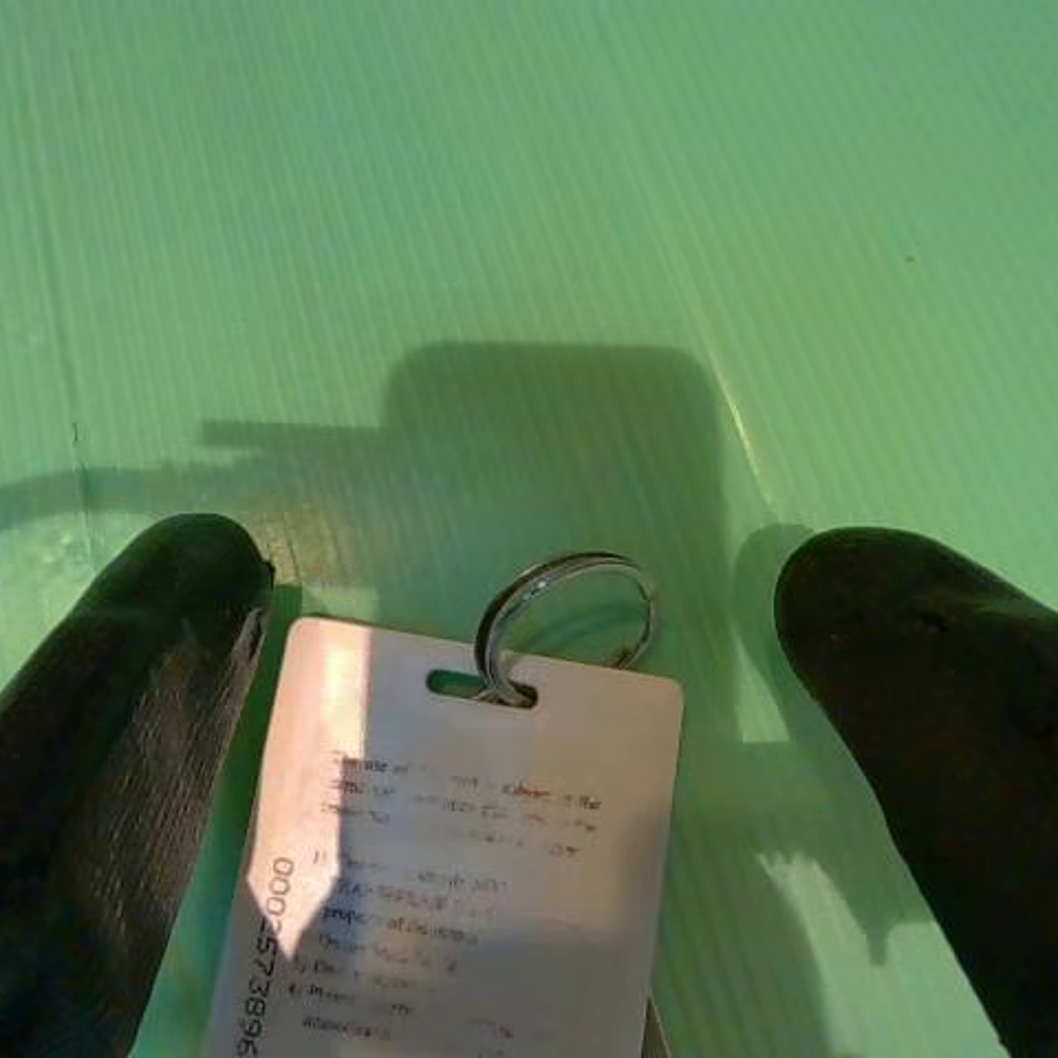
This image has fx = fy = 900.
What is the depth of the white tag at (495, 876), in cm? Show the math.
Actual size ~ 4.5 cm
Edges: (251, 834), (657, 904)
Size in the image = sqrt((657 - 251)**2 + (904 - 834)**2) = 412 px
Depth = focal length * actual size / size in the image = 900 * 4.5 / 412 = 9.8 cm
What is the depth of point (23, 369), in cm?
12.6
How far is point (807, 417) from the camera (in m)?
0.125
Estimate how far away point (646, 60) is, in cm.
14.3
